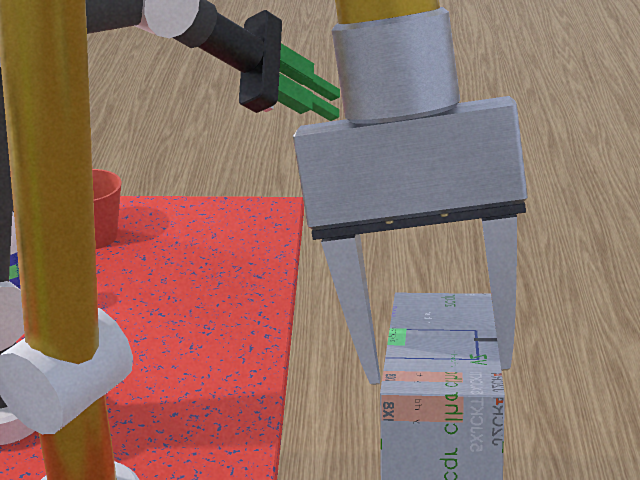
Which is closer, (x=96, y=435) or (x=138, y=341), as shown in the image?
(x=96, y=435)

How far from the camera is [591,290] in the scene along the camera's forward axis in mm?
3047

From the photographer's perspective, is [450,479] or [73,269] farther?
[73,269]

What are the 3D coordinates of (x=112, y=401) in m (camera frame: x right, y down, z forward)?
(-0.223, 0.173, 1.213)

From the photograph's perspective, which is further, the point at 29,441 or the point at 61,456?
the point at 29,441

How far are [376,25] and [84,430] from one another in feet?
1.617

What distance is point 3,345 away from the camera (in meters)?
1.106

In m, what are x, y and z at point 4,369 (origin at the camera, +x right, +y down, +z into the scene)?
(-0.263, 0.108, 0.940)

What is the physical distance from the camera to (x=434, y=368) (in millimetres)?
667

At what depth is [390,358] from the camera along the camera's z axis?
2.248ft

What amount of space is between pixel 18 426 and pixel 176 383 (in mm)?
177

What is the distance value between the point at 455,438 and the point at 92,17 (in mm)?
623

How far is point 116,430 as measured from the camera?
1172 millimetres

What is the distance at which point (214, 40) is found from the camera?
1.216 meters

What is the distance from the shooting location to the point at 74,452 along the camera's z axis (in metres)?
0.978

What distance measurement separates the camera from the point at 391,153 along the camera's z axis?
684 millimetres

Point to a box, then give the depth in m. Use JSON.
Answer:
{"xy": [442, 390], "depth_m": 0.633}

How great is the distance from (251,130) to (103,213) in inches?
98.75
